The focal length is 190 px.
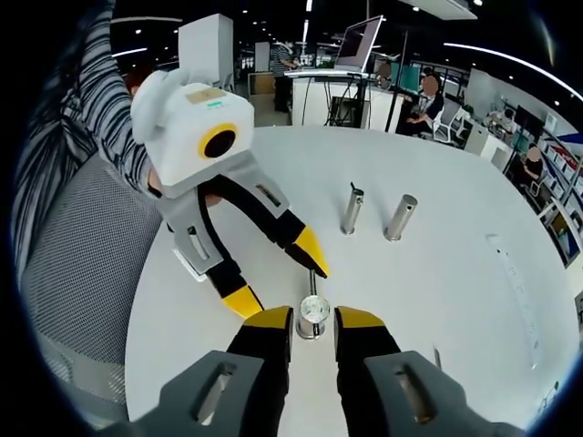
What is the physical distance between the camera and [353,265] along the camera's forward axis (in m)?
0.209

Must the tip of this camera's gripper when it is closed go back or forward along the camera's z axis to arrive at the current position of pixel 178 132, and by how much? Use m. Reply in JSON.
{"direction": "back", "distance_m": 0.051}

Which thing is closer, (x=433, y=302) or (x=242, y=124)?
(x=242, y=124)

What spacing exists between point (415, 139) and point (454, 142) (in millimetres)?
3219

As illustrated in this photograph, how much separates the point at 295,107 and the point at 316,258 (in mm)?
2047

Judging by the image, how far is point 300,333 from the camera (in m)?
0.148

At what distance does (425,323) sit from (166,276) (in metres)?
0.302

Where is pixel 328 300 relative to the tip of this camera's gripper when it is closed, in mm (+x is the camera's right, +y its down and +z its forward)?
(21, 16, 55)

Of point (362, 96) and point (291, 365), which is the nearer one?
point (291, 365)

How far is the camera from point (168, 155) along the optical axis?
0.268ft

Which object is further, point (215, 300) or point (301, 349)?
point (215, 300)

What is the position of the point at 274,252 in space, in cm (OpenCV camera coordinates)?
(-3.3, 3.4, 21.7)

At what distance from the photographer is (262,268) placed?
203 mm

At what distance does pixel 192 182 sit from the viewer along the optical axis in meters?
0.116

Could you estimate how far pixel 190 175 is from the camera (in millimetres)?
107

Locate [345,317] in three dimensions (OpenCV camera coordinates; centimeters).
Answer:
(2.3, 5.2, 9.5)

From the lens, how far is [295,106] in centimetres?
176.9

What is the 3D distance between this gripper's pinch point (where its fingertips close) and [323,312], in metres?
0.017

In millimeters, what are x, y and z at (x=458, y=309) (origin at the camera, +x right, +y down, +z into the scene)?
(191, 107, 161)

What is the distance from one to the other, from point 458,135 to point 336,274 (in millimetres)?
3811

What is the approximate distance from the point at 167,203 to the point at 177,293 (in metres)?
0.117

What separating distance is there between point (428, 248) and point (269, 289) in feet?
0.707

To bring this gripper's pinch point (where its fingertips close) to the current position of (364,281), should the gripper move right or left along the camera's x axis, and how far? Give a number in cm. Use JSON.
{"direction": "right", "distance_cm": 6.2}

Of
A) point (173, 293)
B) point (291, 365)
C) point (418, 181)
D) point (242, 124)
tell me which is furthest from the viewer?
point (418, 181)

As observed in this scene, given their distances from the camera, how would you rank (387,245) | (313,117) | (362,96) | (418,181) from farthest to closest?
1. (313,117)
2. (362,96)
3. (418,181)
4. (387,245)

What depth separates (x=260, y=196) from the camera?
0.504 feet

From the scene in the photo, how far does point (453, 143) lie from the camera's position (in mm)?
2456
